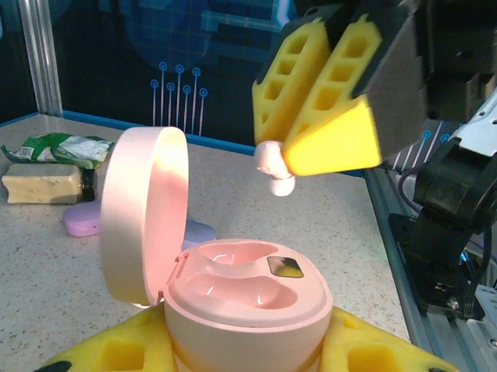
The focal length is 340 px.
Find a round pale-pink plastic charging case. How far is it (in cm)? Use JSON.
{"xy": [246, 325], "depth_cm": 6.2}
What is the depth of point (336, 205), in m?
0.544
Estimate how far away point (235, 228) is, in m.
0.451
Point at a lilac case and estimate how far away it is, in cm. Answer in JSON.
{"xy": [81, 217], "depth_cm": 38.5}
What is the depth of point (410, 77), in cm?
13.3
